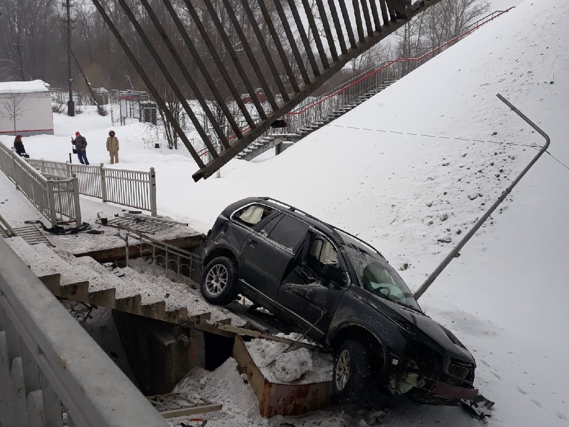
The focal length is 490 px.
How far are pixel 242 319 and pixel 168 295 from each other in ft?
4.09

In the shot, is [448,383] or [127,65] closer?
[448,383]

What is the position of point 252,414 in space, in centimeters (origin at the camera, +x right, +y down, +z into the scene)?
(-40, 249, 605)

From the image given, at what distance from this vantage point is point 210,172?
4746 mm

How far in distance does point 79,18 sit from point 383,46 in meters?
33.3

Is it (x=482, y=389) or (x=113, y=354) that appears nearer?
(x=482, y=389)

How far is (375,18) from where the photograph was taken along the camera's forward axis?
5293mm

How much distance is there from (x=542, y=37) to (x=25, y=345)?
24.7m

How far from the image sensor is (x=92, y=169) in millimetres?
14352

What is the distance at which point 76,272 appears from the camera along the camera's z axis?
6891mm

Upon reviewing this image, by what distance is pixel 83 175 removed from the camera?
14812 millimetres

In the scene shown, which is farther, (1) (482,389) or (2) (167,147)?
(2) (167,147)

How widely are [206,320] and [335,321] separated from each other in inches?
80.5

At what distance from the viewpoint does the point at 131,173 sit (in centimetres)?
1332

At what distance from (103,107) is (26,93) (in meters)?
17.4

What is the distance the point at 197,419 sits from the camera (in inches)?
226

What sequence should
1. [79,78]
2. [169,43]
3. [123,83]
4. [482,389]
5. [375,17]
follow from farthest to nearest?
[79,78], [123,83], [482,389], [375,17], [169,43]

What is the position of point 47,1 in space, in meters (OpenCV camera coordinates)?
(-25.71, -23.08, 53.25)

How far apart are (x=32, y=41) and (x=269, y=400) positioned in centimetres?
6089

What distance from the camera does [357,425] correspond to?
5.95 m

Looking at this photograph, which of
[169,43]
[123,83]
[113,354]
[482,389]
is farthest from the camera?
[123,83]

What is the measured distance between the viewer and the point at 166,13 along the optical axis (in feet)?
72.4

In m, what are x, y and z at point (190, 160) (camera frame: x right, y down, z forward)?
(-5.15, -2.89, 26.83)
